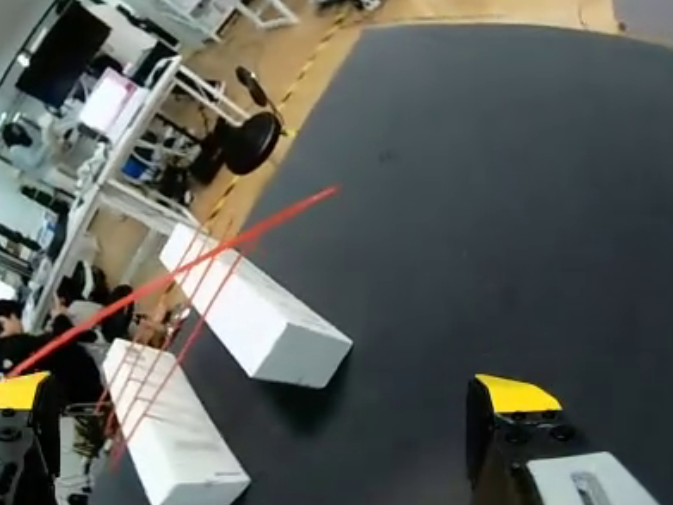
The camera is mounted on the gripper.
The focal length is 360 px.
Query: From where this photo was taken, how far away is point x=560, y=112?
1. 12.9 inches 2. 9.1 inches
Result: 1.
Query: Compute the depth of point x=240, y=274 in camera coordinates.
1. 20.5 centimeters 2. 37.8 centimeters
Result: 2.
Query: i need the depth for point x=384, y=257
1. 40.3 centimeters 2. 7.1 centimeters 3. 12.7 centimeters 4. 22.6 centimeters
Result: 1.
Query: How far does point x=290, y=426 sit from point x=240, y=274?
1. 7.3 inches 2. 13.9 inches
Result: 1.
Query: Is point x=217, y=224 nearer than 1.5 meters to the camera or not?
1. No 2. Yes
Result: 1.
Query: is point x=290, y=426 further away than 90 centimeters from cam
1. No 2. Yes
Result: 1.
